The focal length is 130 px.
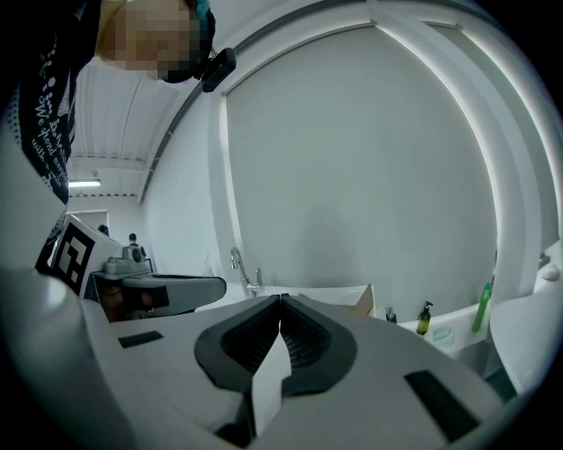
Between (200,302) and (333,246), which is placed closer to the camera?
(200,302)

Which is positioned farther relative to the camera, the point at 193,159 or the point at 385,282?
the point at 193,159

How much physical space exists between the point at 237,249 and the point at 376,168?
73.1cm

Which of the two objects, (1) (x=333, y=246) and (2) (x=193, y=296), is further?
(1) (x=333, y=246)

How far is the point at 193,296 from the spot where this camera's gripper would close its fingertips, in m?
0.08

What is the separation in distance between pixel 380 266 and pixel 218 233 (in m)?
0.92

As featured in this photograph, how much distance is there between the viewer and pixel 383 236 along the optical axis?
0.53 metres

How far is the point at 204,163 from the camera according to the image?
81.6 cm

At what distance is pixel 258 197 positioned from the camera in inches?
32.99

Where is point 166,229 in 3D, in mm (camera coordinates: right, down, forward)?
(-1421, 41, 1331)

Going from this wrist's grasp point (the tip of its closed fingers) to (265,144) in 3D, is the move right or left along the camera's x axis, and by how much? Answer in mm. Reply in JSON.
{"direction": "left", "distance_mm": 106}

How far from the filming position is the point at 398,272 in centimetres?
49.8

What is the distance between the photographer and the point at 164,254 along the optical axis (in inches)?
59.53

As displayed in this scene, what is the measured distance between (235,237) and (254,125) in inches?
32.58

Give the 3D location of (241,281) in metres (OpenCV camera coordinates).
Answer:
(-0.189, 0.256, 0.574)

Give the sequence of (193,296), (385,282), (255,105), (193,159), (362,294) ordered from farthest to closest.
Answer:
(193,159) → (255,105) → (385,282) → (362,294) → (193,296)

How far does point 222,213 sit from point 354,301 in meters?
0.86

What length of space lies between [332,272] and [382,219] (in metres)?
0.36

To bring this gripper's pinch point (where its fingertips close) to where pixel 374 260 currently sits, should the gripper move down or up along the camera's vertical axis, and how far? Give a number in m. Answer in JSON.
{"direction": "down", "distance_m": 0.112}

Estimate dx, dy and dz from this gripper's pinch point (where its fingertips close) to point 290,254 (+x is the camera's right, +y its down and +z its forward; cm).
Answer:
(5.5, 11.0, 65.5)

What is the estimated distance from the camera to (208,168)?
789 millimetres

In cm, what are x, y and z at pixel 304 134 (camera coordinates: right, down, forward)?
(12.7, -52.1, 66.3)

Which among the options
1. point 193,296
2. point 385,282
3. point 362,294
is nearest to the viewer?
point 193,296

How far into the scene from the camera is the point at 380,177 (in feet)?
1.70

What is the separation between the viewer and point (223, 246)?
2.630ft

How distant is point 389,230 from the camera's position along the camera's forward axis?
518mm

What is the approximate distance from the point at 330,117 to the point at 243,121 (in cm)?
67.5
